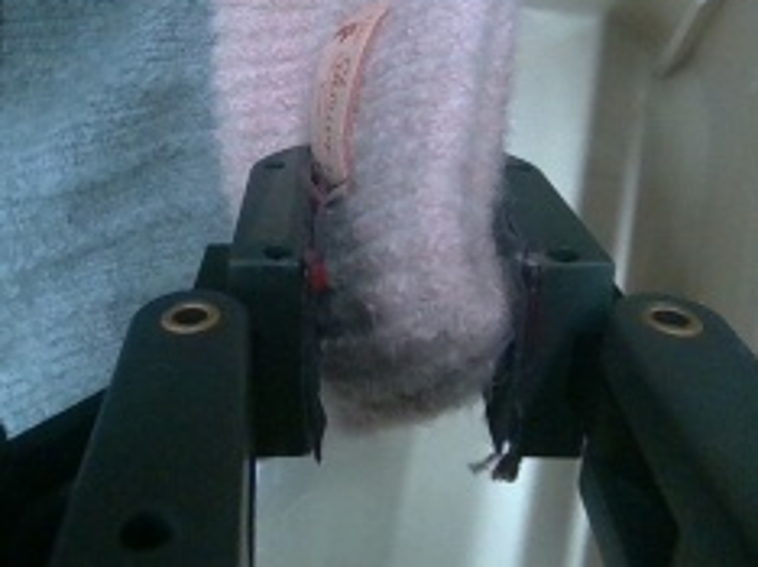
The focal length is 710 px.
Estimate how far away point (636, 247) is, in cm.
15.7
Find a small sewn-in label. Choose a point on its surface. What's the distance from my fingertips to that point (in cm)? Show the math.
Where the fingertips would meet: pixel (383, 232), depth ≈ 11.4 cm
Small sewn-in label: pixel (344, 50), depth ≈ 10.5 cm
Forward = object depth - fingertip depth = 10.5 - 11.4 = -0.9 cm
Right of the fingertips ≈ -0.6 cm
Down from the fingertips ≈ -2.8 cm
Total distance = √(forward² + right² + down²) = √((-0.9)² + (-0.6)² + (-2.8)²) = 3.0 cm
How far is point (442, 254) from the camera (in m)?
0.09
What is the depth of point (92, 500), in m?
0.05
